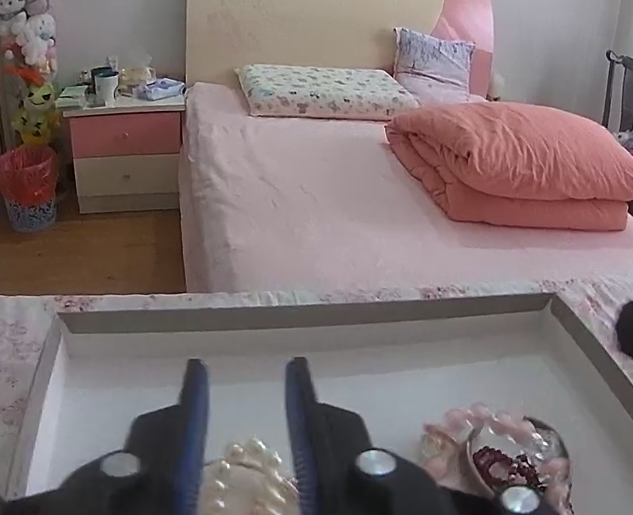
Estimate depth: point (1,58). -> 1527 mm.
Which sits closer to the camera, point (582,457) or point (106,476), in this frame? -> Point (106,476).
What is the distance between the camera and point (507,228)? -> 1172 mm.
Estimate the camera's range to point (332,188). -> 1212 mm.
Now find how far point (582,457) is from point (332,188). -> 1032 mm.
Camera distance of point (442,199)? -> 1202 mm.
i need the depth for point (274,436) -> 224 mm.
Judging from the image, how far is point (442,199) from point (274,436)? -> 1065 mm.
